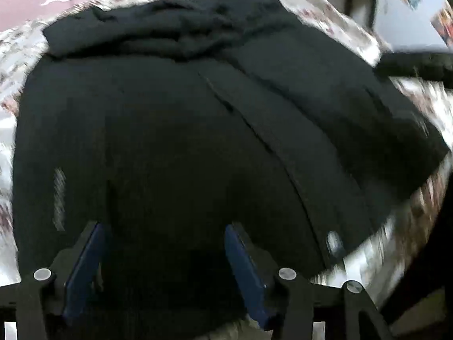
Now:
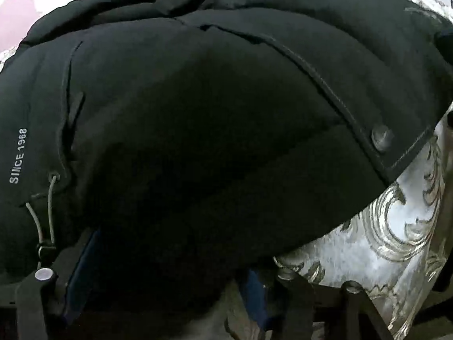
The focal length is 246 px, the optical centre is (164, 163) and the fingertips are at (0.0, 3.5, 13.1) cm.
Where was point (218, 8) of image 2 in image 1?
[238, 69]
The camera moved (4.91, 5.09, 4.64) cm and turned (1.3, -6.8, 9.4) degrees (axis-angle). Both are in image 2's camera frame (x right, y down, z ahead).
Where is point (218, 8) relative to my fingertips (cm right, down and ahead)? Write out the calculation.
Match in image 1: (238, 69)
Lens distortion: too large to triangulate
Depth by eye ≈ 25.3 cm
Right of the camera ≈ 6.7 cm
Down from the camera ≈ -19.2 cm
From the fingertips = (right, down, depth) − fingertips = (6.7, -19.2, 25.3) − (0.0, 3.5, 13.1) = (6.7, -22.7, 12.2) cm
Is that point where the fingertips would close? no
